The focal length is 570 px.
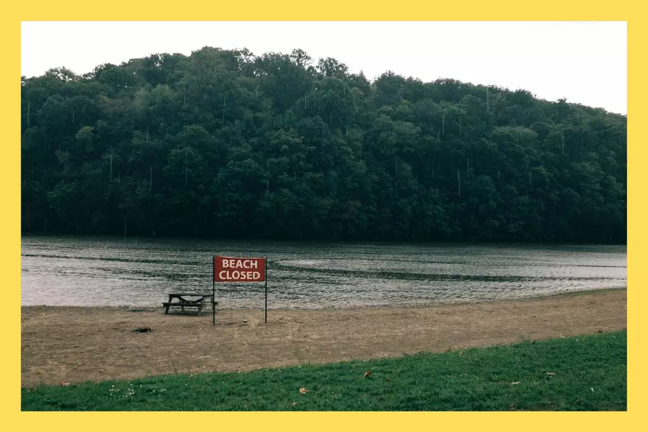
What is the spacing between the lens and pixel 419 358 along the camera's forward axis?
12.0 metres

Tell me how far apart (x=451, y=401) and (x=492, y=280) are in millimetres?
27396

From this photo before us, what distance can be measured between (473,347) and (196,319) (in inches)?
370

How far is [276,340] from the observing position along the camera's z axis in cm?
1531

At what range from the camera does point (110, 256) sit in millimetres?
46500

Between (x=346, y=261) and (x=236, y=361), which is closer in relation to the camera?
(x=236, y=361)

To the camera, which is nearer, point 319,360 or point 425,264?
point 319,360

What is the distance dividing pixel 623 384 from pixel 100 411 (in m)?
8.10

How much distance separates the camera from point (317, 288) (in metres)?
28.9

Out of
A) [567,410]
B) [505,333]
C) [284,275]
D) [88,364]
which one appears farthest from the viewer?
[284,275]

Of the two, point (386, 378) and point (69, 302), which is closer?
point (386, 378)

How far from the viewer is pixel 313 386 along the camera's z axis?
9.73m

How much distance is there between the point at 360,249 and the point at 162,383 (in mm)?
56823

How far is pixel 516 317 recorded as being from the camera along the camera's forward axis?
20.1 metres

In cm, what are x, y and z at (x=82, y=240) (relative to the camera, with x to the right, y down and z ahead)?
(-2970, 301, 6969)

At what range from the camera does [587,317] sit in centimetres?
1983

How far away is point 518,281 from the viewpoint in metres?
34.8

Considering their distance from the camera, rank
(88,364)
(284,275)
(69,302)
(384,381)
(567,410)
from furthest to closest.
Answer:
(284,275), (69,302), (88,364), (384,381), (567,410)

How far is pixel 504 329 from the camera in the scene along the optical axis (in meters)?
17.2

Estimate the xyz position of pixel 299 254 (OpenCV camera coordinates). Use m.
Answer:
(-2.35, 3.73, 55.19)

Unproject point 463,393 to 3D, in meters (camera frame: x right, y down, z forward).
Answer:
(2.21, 2.80, 8.97)

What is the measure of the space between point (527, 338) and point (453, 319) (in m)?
3.95

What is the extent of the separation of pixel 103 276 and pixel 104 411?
2545cm
